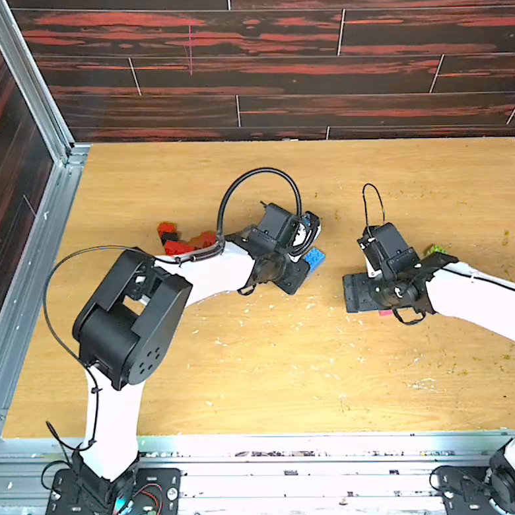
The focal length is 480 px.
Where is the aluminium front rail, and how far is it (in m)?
(239, 491), 0.764 m
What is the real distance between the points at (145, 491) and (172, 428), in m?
0.102
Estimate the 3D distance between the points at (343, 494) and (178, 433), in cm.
28.5
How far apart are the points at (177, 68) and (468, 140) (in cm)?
75.1
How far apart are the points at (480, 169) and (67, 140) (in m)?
1.048
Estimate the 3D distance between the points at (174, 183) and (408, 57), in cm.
60.4
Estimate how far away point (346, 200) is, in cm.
112.8
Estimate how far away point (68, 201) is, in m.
1.148
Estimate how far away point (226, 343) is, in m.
0.911
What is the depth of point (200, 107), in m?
1.158
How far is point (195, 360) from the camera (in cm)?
89.4
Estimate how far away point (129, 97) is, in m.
1.129
